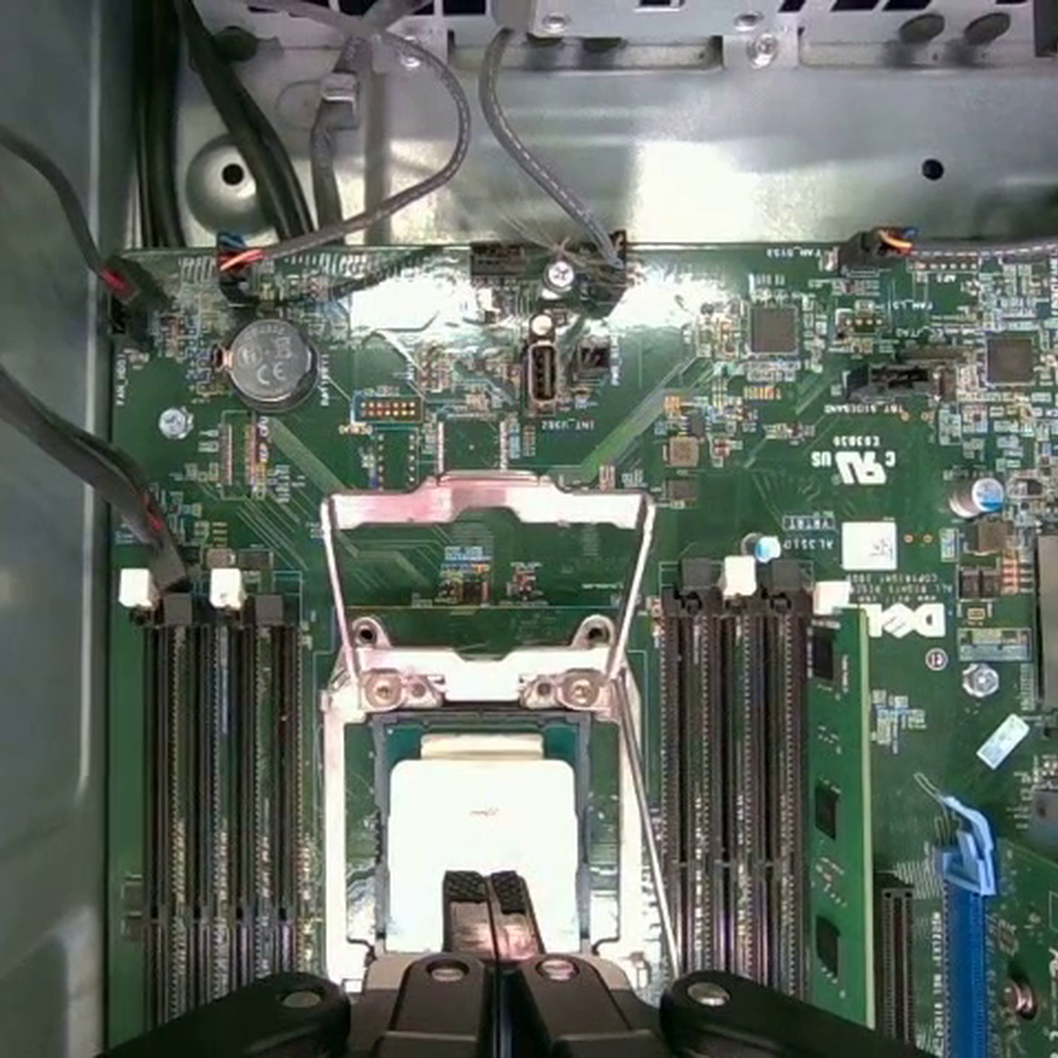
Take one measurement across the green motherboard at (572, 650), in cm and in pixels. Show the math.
Physical size: about 22.4 cm
Opposite edges: (113, 650), (1041, 650)
Size in pixels = 1041 - 113 = 928 px
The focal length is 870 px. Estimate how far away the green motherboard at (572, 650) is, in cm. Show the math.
Depth = focal length * physical size / size in pixels = 870 * 22.4 / 928 = 21.0 cm
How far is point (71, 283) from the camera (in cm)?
19.7
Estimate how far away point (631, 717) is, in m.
0.20
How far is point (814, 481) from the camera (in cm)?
21.0
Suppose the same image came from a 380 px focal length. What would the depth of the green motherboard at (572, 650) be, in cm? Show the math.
Depth = focal length * physical size / size in pixels = 380 * 22.4 / 928 = 9.2 cm
